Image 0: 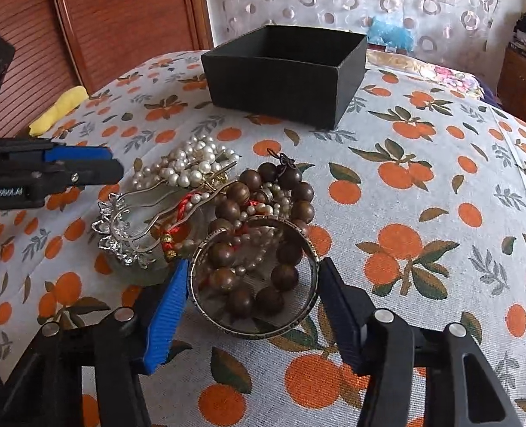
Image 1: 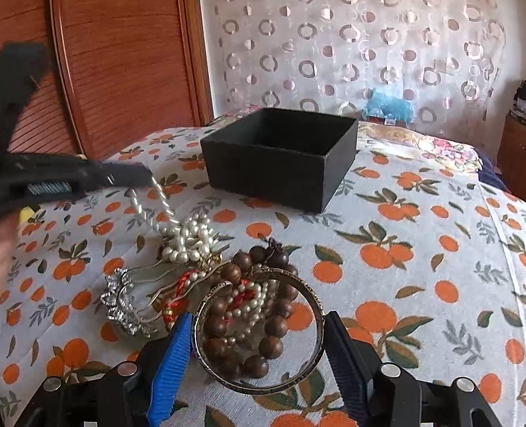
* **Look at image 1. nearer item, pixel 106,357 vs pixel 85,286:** Pixel 106,357.
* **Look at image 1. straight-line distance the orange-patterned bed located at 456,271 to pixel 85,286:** 12 inches.
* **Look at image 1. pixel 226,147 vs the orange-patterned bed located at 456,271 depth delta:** 3 inches.
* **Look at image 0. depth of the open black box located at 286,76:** 7 inches.
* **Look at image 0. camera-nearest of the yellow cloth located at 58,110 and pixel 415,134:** Pixel 415,134.
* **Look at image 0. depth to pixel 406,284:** 5 inches.
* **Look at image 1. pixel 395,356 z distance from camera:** 5 inches.
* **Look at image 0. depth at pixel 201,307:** 5 inches.
